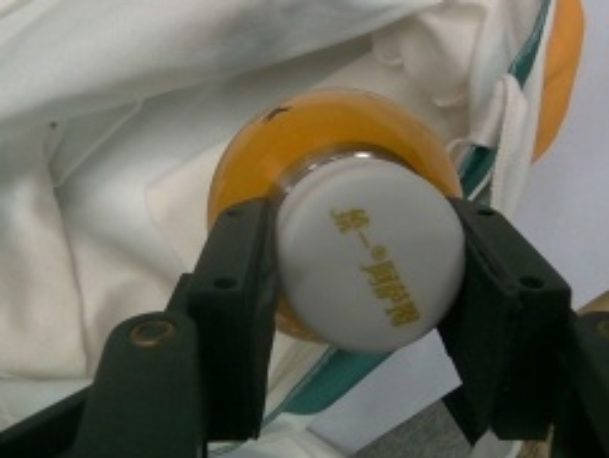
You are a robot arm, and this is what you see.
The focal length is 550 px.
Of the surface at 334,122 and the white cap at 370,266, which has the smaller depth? The white cap at 370,266
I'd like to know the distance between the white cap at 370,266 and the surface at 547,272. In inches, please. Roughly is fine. Approx. 1 in
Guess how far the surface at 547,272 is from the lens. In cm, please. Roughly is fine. Approx. 8 cm
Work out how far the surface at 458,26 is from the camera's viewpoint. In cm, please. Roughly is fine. Approx. 21 cm
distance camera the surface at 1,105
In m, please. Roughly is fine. Approx. 0.18 m
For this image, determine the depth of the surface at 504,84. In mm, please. Approx. 165 mm
